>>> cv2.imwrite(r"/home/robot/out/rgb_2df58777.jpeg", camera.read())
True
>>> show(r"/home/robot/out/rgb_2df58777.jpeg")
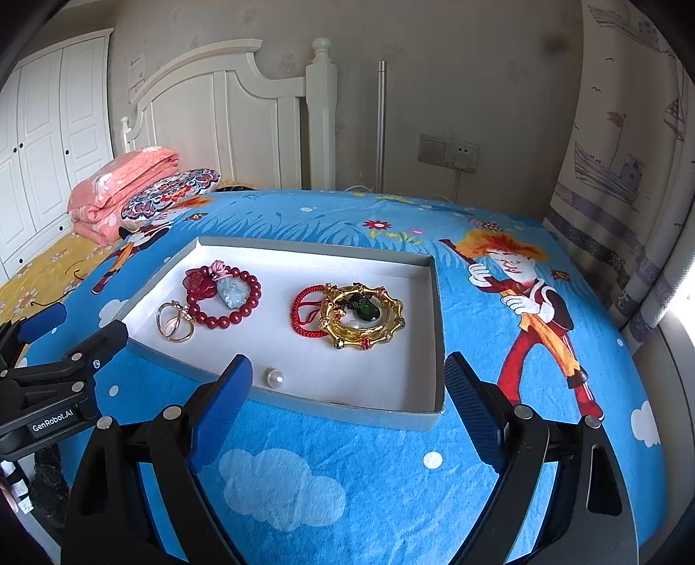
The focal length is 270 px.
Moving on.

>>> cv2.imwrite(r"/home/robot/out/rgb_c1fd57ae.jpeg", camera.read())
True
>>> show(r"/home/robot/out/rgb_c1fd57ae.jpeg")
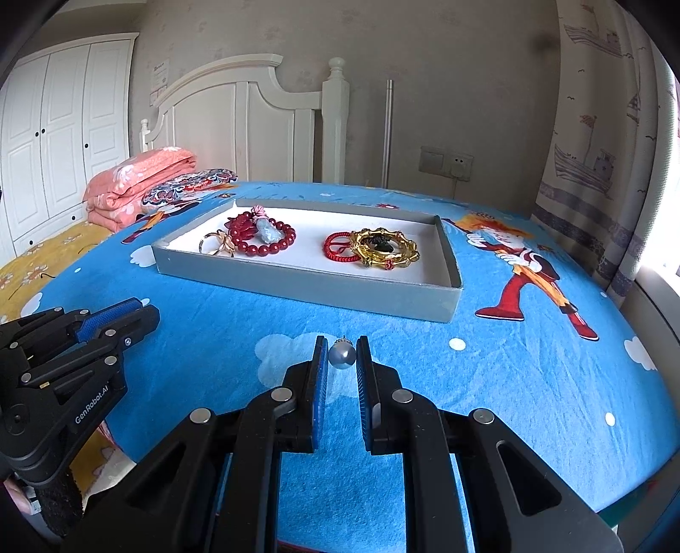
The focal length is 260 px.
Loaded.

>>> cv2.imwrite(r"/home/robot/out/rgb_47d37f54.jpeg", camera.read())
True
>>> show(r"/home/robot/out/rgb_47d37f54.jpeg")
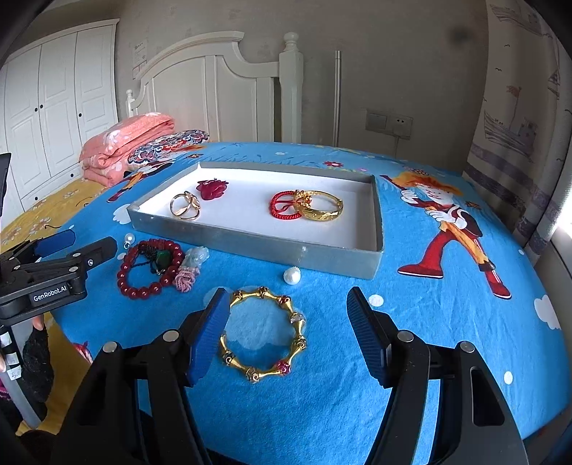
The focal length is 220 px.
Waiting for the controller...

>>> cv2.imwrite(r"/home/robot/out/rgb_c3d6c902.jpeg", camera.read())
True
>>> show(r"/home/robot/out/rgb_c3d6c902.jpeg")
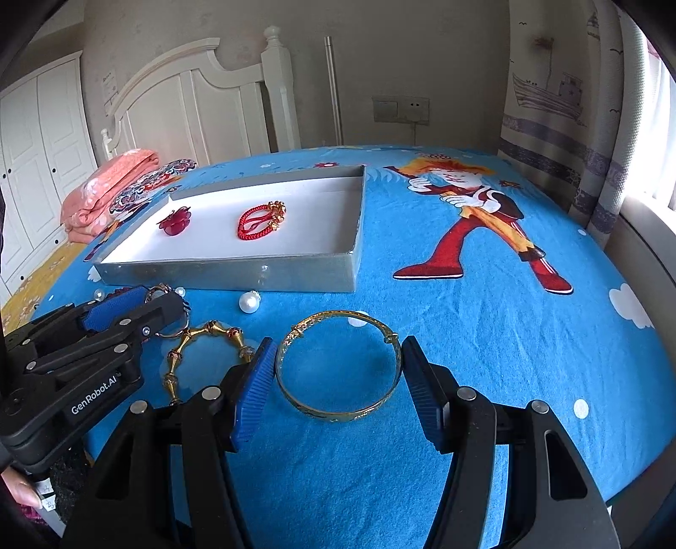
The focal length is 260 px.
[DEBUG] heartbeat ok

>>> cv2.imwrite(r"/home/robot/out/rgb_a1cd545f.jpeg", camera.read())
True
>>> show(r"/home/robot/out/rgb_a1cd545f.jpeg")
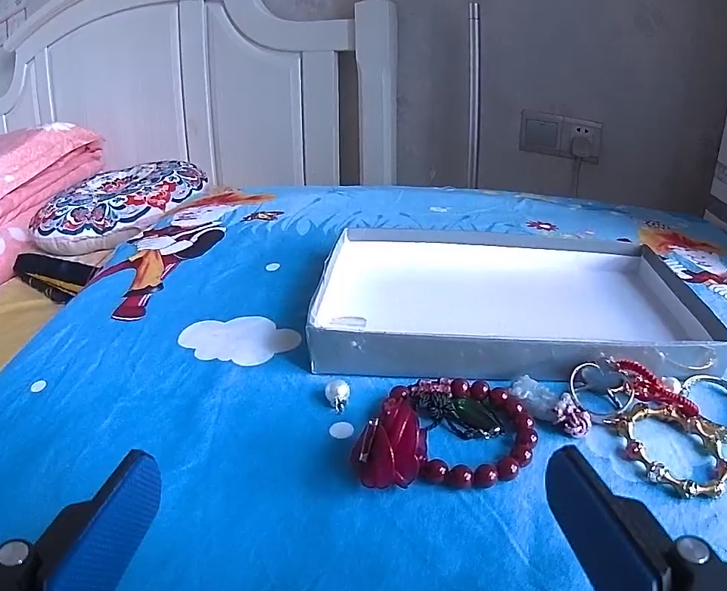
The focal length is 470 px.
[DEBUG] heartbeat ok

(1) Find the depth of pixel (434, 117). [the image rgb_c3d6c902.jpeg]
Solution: 0.644 m
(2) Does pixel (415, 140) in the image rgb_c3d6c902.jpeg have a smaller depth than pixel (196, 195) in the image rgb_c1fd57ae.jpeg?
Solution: no
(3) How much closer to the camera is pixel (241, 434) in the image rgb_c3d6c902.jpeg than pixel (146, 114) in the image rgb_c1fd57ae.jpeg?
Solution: 1.118 m
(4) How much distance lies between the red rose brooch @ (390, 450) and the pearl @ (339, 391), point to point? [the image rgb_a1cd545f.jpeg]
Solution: 0.066 m
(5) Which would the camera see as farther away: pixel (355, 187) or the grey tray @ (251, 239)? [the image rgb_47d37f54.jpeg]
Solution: pixel (355, 187)
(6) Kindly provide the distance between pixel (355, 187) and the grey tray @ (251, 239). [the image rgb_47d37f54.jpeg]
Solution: 0.186 m
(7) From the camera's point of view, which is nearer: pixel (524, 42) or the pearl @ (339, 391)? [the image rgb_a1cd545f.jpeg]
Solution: the pearl @ (339, 391)
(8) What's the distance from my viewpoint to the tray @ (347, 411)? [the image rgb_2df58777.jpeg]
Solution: 0.146 m
